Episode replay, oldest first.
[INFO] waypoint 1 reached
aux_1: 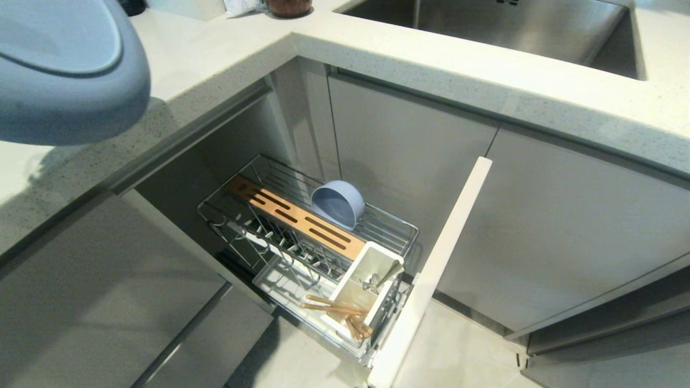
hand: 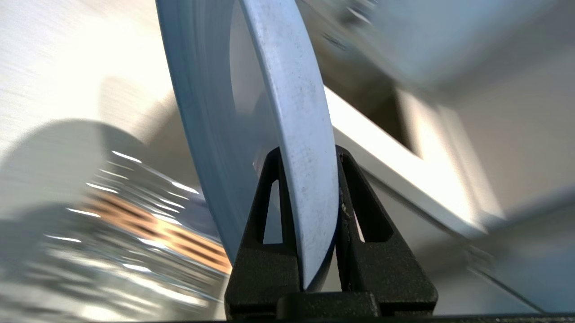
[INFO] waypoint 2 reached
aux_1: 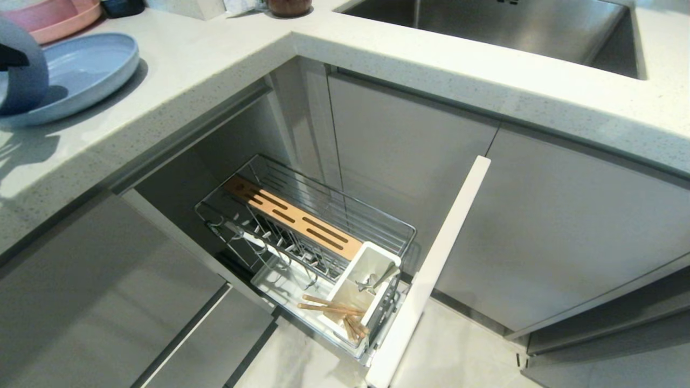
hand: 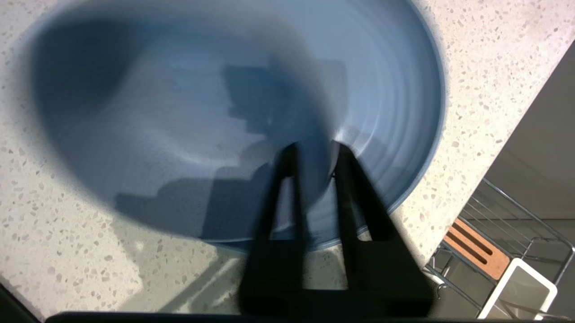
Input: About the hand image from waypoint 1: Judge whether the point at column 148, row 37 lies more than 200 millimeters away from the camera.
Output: yes
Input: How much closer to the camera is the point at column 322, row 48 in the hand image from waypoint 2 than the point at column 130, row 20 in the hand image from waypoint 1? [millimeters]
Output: 174
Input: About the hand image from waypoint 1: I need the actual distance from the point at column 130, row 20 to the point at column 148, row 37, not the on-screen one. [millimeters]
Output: 27
